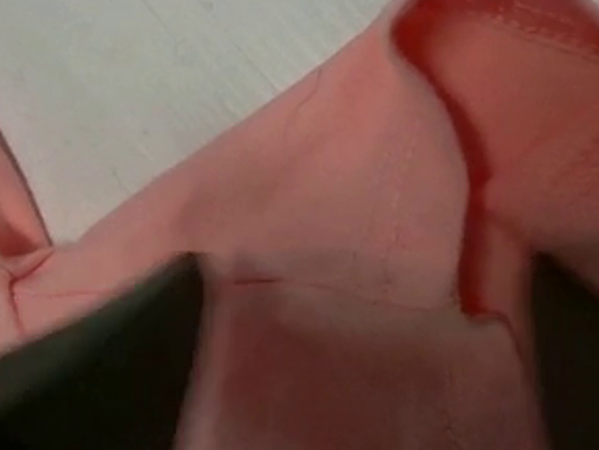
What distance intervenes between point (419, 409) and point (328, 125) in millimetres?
58

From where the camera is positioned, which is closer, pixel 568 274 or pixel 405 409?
pixel 568 274

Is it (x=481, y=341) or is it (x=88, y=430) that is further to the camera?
(x=481, y=341)

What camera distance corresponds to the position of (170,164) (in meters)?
0.177

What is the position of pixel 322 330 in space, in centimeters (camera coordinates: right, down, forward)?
(0.5, 2.1, 16.2)

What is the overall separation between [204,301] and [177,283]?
19 mm

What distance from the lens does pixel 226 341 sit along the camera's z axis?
17.1cm

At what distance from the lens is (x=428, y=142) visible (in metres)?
0.148

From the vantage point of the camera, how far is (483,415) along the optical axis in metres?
0.154

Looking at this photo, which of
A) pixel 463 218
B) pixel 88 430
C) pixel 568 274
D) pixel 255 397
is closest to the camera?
pixel 88 430

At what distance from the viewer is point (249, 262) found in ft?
0.543

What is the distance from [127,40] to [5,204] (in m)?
0.049

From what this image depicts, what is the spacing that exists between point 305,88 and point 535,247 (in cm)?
5.4

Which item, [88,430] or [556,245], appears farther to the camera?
[556,245]

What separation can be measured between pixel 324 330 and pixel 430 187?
0.118 ft

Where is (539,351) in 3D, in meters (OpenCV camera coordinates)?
(0.041, 0.022, 0.136)

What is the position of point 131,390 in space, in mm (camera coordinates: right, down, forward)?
(-22, 22, 114)

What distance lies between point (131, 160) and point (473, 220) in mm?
76

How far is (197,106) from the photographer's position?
0.566 feet

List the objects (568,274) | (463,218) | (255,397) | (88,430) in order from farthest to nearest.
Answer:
1. (255,397)
2. (463,218)
3. (568,274)
4. (88,430)

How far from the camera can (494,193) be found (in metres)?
0.148

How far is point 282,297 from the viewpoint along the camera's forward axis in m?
0.164

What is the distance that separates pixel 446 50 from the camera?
146 millimetres
